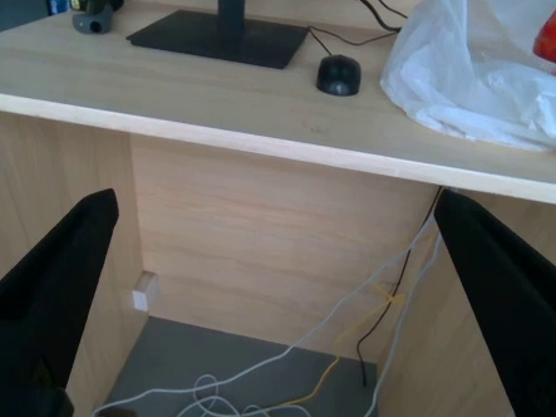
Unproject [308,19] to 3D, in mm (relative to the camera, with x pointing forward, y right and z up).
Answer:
(758, 50, 346)

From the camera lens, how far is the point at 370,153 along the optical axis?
0.365 meters

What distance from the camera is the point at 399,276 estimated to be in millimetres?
1025

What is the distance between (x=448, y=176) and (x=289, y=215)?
0.628 m

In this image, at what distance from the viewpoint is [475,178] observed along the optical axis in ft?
1.189

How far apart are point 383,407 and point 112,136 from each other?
96.3 centimetres

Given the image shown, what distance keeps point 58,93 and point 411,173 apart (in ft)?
1.154

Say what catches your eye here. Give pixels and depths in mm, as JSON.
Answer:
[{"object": "counter", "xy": [224, 111], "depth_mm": 405}]

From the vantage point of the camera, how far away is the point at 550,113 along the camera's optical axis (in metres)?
0.367

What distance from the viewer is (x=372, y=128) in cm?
41.2

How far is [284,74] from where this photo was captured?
1.706ft

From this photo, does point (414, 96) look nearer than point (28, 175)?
Yes

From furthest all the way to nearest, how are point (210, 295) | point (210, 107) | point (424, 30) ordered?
1. point (210, 295)
2. point (424, 30)
3. point (210, 107)

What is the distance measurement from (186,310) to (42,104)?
97.3cm

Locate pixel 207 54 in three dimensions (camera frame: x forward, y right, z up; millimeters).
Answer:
(543, -98, 206)

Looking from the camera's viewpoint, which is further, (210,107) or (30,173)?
(30,173)

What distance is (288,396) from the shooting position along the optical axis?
1.126 meters

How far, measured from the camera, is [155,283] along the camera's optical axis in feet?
3.886
